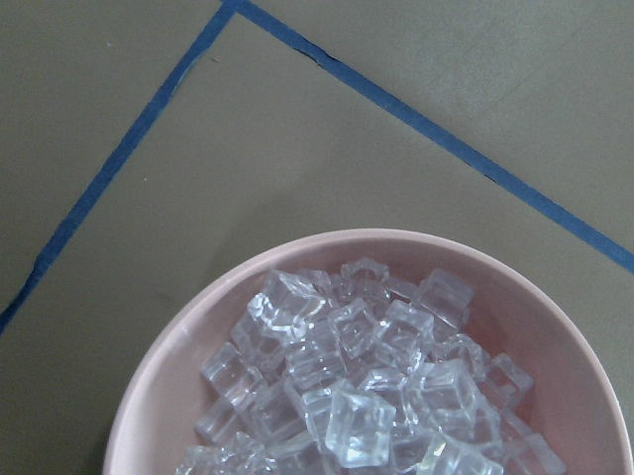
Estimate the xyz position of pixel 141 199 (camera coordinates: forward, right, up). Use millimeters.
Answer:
(274, -106, 22)

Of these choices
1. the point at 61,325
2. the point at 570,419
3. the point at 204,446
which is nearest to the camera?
the point at 570,419

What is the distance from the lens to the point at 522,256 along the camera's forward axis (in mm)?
281

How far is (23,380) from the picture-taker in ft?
0.872

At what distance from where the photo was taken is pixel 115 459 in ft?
0.557

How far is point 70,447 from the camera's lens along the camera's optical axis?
26.5 centimetres

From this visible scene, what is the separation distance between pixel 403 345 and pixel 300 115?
15.2cm

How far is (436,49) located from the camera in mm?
285

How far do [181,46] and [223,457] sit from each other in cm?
23.4

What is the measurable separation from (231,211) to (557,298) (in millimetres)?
206

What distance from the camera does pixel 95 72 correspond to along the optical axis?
0.908ft

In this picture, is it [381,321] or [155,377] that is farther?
[381,321]

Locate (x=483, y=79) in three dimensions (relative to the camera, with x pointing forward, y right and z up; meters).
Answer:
(0.285, 0.103, 0.098)

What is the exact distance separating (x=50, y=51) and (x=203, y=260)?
0.518 feet

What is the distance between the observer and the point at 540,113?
0.938ft

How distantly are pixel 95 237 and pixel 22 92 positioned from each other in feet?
0.323

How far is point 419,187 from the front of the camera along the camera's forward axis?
280mm

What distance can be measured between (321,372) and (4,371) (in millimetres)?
193

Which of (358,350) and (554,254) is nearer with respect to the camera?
(358,350)

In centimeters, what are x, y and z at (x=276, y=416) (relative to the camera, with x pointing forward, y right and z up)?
(21.9, -2.0, -8.6)

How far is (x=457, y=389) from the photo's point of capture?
19.7 centimetres

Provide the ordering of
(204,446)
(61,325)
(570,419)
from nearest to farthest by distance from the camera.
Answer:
(570,419) → (204,446) → (61,325)

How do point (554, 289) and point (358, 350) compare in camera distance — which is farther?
point (554, 289)
